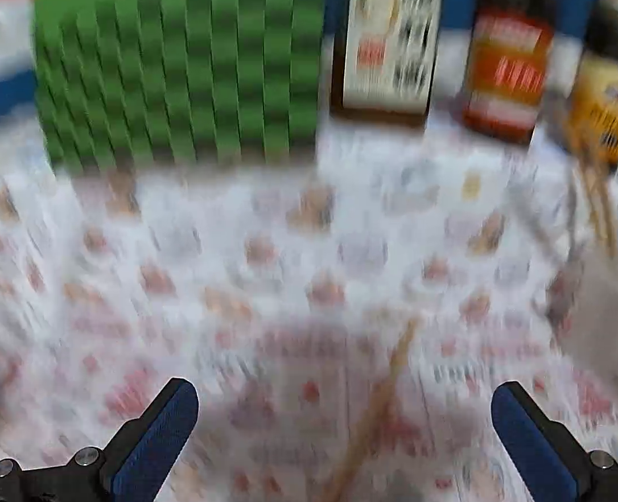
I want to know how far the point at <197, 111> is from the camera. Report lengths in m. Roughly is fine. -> Approximately 0.16 m
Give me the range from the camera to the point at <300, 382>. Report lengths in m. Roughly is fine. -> Approximately 0.22 m
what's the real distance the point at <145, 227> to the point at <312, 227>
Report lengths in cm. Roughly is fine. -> Approximately 11 cm
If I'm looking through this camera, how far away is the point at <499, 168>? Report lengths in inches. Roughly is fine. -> Approximately 8 in
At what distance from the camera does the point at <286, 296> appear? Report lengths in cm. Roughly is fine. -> Approximately 26 cm
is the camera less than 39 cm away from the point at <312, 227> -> Yes
